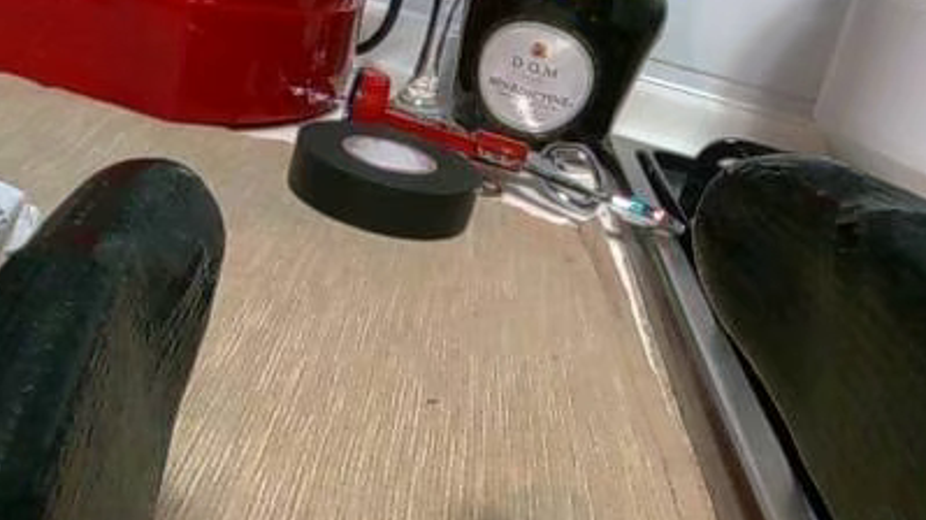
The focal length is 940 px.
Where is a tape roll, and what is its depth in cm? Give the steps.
Position in the image: (372, 177)
Edges: (295, 151), (471, 209)
Span in the image = sqrt((471 - 295)^2 + (209 - 151)^2) = 185 px
Real span ≈ 6.8 cm
Distance from the camera = focal length * real span / span in the image = 940 * 6.8 / 185 = 34.6 cm
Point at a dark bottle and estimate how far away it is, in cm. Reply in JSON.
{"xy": [562, 29], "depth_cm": 45.2}
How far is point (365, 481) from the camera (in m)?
0.191
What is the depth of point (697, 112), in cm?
56.7
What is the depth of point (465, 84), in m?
0.477
